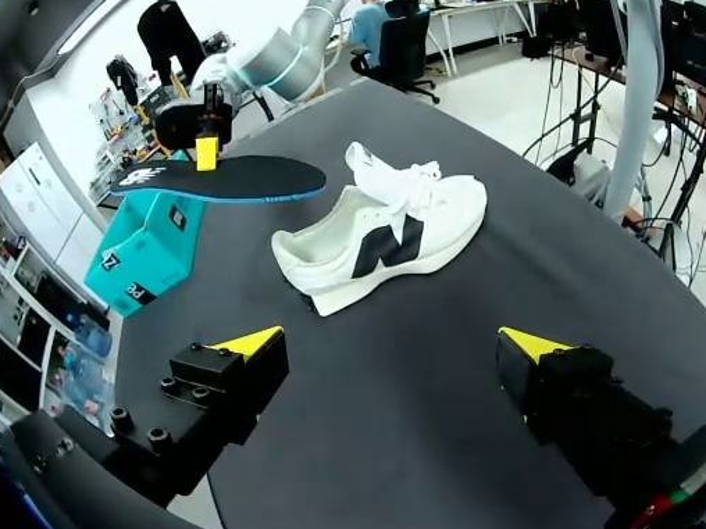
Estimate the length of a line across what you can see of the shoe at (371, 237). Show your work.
Physical size: about 24.7 cm
Edge pixels: (314, 305), (435, 164)
Apparent size = sqrt((435 - 314)^2 + (305 - 164)^2) = 186 px
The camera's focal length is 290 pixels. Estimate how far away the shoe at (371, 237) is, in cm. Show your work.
Depth = focal length * physical size / apparent size = 290 * 24.7 / 186 = 38.5 cm
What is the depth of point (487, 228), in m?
0.40
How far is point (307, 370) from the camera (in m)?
0.32
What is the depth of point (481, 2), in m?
2.59
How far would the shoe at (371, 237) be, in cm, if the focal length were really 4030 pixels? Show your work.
Depth = focal length * physical size / apparent size = 4030 * 24.7 / 186 = 535.2 cm
